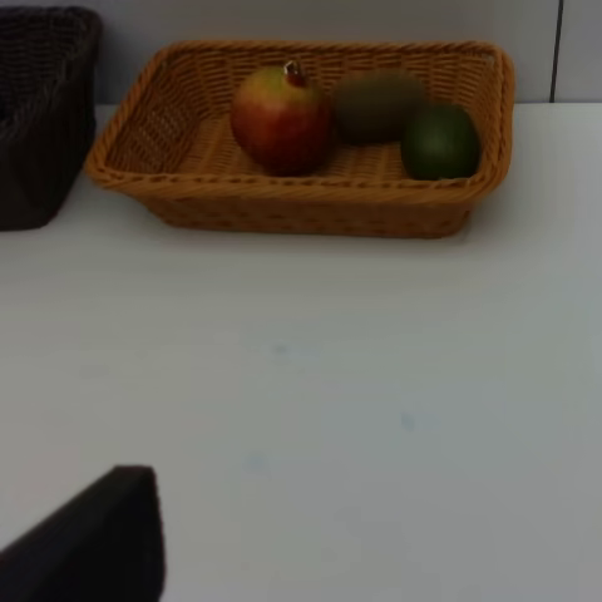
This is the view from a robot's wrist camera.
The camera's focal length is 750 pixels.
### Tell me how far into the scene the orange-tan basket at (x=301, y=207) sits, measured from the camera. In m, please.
Around 0.532 meters.

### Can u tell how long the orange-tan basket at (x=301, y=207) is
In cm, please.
Around 29.7 centimeters, longest side.

